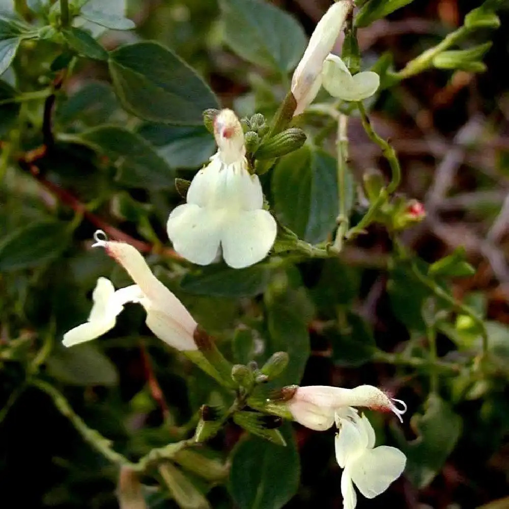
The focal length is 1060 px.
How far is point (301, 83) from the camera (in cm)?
16.6
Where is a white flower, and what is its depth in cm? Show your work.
Position in the image: (223, 207)
Edges: (225, 260), (231, 111)
Span in pixels = √((231 − 225)² + (260 − 111)²) = 149 px
Real span ≈ 2.2 cm
Depth = focal length × real span ÷ span in pixels = 1060 × 2.2 ÷ 149 = 15.7 cm
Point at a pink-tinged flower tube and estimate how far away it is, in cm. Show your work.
Position in the image: (139, 292)
Edges: (96, 283), (194, 331)
Span in pixels = √((194 − 96)² + (331 − 283)²) = 109 px
Real span ≈ 1.8 cm
Depth = focal length × real span ÷ span in pixels = 1060 × 1.8 ÷ 109 = 17.5 cm
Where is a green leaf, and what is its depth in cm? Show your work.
Position in the image: (288, 324)
Edges: (283, 273), (295, 383)
Span in pixels = √((295 − 283)² + (383 − 273)²) = 111 px
Real span ≈ 2.1 cm
Depth = focal length × real span ÷ span in pixels = 1060 × 2.1 ÷ 111 = 20.1 cm
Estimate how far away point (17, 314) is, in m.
0.228
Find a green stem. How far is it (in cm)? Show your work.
Position in the image: (341, 180)
Edges: (339, 251), (342, 114)
Span in pixels = √((342 − 339)² + (251 − 114)²) = 137 px
Real span ≈ 2.5 cm
Depth = focal length × real span ÷ span in pixels = 1060 × 2.5 ÷ 137 = 19.3 cm
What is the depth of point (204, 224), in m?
0.156
